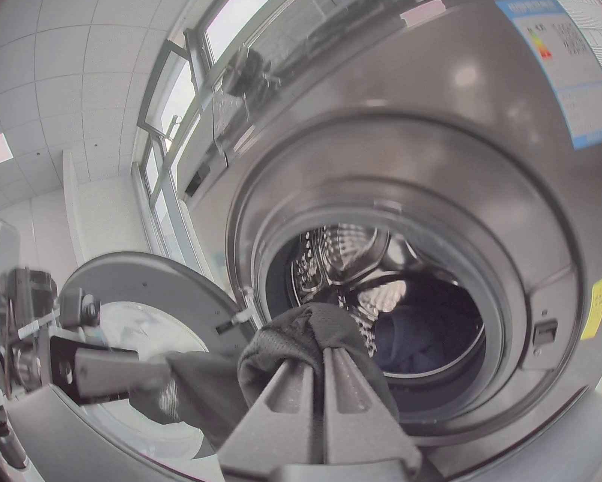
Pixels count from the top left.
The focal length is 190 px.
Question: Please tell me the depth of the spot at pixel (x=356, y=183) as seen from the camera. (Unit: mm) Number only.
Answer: 152

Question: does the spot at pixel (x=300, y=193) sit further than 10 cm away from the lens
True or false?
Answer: True

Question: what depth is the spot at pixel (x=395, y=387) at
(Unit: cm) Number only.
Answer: 25.4

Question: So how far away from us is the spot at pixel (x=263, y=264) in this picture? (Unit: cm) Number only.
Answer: 26.0

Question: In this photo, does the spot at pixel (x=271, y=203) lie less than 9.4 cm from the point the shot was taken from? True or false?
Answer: False

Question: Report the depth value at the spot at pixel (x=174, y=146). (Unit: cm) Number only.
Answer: 194.2

